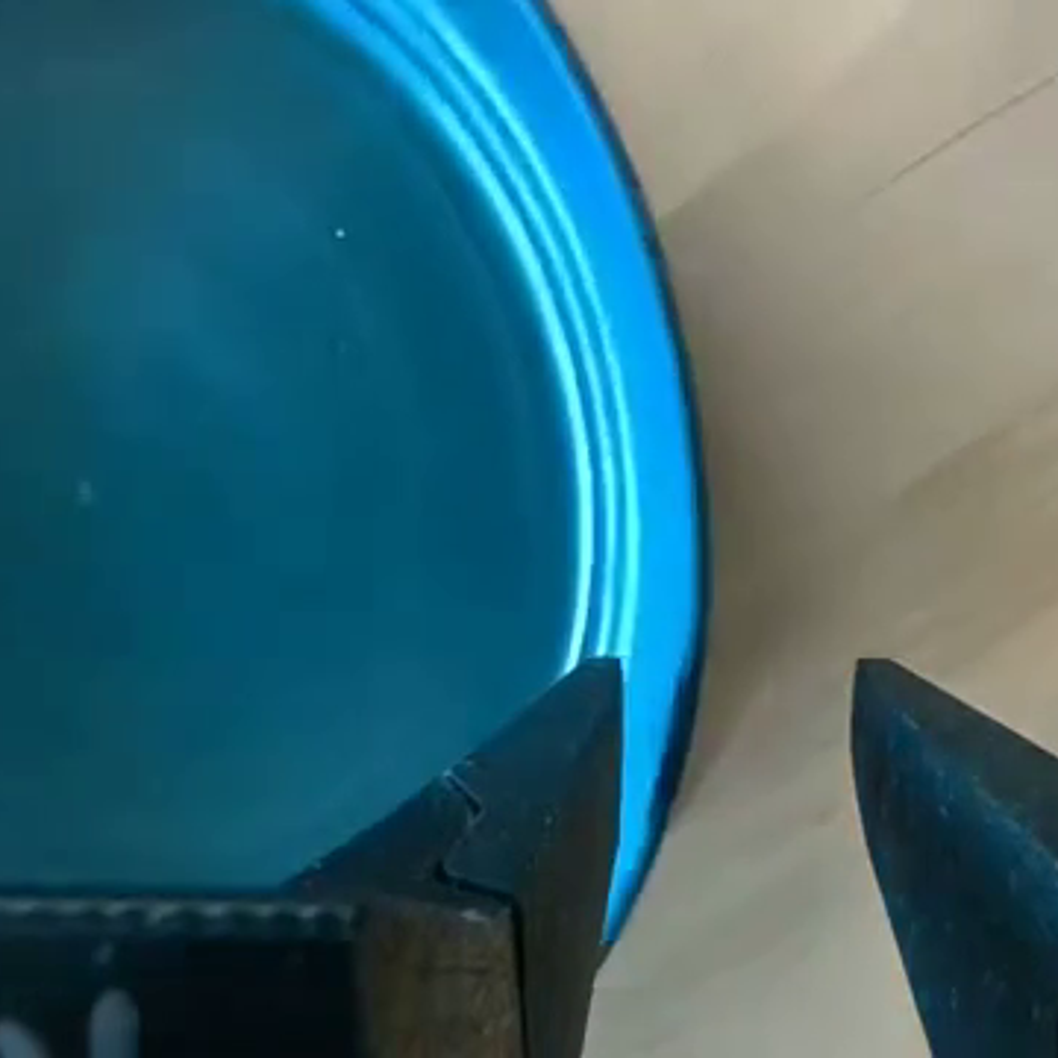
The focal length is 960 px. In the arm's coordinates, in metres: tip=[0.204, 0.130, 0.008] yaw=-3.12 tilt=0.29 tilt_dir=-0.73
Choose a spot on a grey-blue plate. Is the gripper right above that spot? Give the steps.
Grey-blue plate: at (154, 412)
Spot straight below the gripper: (770, 652)
Gap right in the image: about -0.089 m
Gap up in the image: about 0.033 m
Image right, in the arm's axes = (cos(yaw), sin(yaw)) = (cos(-3.12), sin(-3.12)) = (-1.000, -0.022)
Image up, in the arm's axes = (-sin(yaw), cos(yaw)) = (0.022, -1.000)
Move = gap right * image right + gap up * image up = -0.089 * (-1.000, -0.022) + 0.033 * (0.022, -1.000) = (0.090, -0.031) m
Goal = tip + move = (0.204, 0.130) + (0.090, -0.031) = (0.294, 0.099) m
Distance to move = sqrt(0.090^2 + (-0.031)^2) = 0.095 m
Lined up (within 0.02 m)? 0.095 >= 0.02, so no
